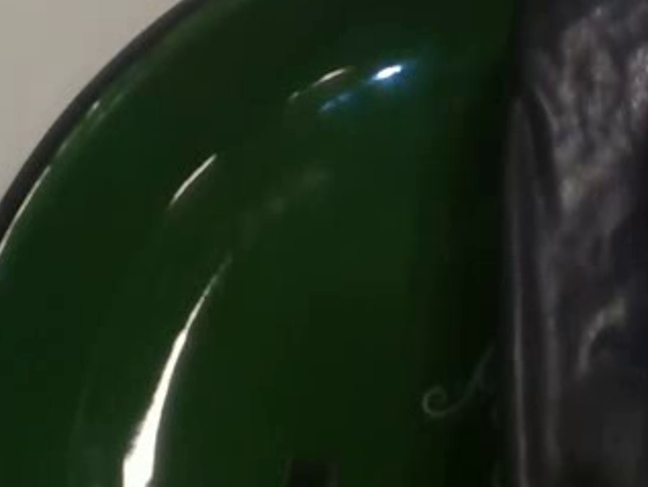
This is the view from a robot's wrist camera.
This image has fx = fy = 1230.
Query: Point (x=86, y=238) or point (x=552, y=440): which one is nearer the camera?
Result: Point (x=552, y=440)
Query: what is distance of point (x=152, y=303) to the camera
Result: 9.4 inches
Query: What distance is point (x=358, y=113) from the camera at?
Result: 9.9 inches
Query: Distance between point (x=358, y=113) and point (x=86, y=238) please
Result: 2.4 inches
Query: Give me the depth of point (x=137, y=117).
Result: 9.2 inches
